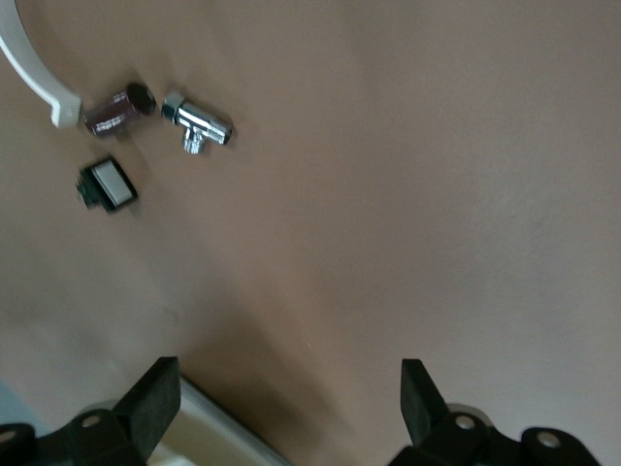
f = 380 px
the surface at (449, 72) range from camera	10.3 in
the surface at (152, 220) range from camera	16.1 in
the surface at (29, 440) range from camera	4.0 in
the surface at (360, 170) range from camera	12.4 in
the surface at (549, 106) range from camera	10.0 in
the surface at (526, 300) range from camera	13.1 in
